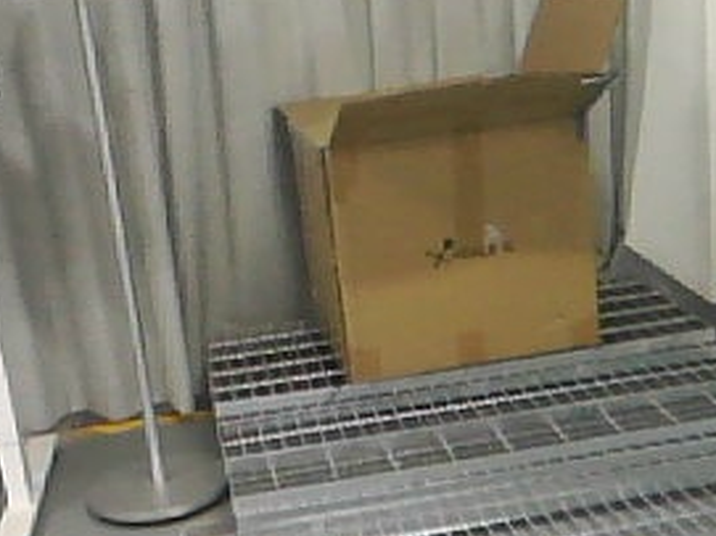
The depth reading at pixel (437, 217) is 232 cm.
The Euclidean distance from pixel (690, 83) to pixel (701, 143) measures 14 cm.
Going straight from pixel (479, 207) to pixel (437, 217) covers 8 cm.
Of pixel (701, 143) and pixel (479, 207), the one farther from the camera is pixel (701, 143).
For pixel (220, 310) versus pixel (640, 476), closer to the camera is pixel (640, 476).
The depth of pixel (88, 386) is 288 cm.
